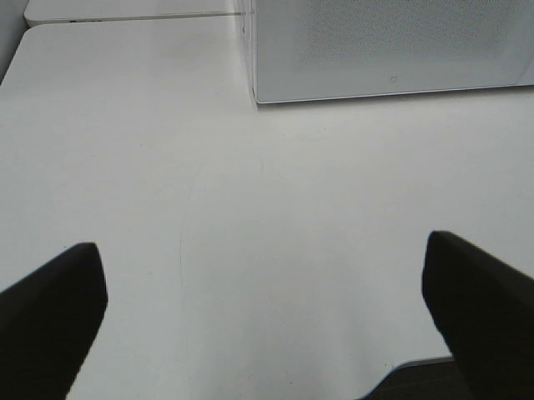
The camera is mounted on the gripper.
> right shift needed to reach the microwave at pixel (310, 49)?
yes
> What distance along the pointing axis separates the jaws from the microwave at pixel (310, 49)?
0.403 m
